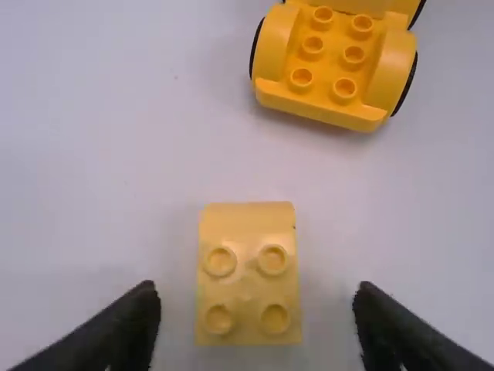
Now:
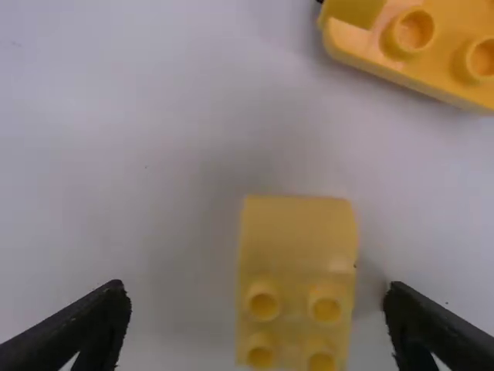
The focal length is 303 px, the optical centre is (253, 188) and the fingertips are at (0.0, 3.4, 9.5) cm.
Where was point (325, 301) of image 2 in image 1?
[273, 252]
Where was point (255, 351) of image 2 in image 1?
[214, 310]
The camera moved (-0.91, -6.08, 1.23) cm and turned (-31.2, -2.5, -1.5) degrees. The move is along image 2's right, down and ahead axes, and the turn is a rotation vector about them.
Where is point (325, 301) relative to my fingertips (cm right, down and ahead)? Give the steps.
In image 1: (273, 252)
Lens distortion: small
Without the rotation = (273, 252) rotated by (31.2, 2.5, 1.5) degrees = (288, 83)
Disparity in y = 83 − 301 = -218 px
Pixels from centre = 83 − 188 = -105 px
Depth = (focal length × move down − pixels from centre × move ahead) ÷ disparity = (303 × (-6.08) − (-105) × 1.23) ÷ (-218) = (-1842.24 − (-129.15)) ÷ (-218) = -1713.09 ÷ (-218) = 7.9 cm
Right of the camera = (x − centre x) × depth ÷ focal length = (325 − 253) × 7.9 ÷ 303 = 1.9 cm
Down from the camera = (y − centre y) × depth ÷ focal length = (301 − 188) × 7.9 ÷ 303 = 2.9 cm
Offset = (right, down, depth) − fingertips = (1.9, 2.9, 7.9) − (0.0, 3.4, 9.5) = (1.9, -0.5, -1.6) cm
If I closed now, would that point be between the fingertips? maybe
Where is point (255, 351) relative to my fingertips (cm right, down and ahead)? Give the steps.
In image 1: (214, 310)
Lens distortion: small
Without the rotation = (214, 310) rotated by (31.2, 2.5, 1.5) degrees = (229, 138)
Disparity in y = 138 − 351 = -213 px
Pixels from centre = 138 − 188 = -50 px
Depth = (focal length × move down − pixels from centre × move ahead) ÷ disparity = (303 × (-6.08) − (-50) × 1.23) ÷ (-213) = (-1842.24 − (-61.5)) ÷ (-213) = -1780.74 ÷ (-213) = 8.4 cm
Right of the camera = (x − centre x) × depth ÷ focal length = (255 − 253) × 8.4 ÷ 303 = 0.1 cm
Down from the camera = (y − centre y) × depth ÷ focal length = (351 − 188) × 8.4 ÷ 303 = 4.5 cm
Offset = (right, down, depth) − fingertips = (0.1, 4.5, 8.4) − (0.0, 3.4, 9.5) = (0.1, 1.1, -1.1) cm
If I closed now, would that point be between the fingertips? yes
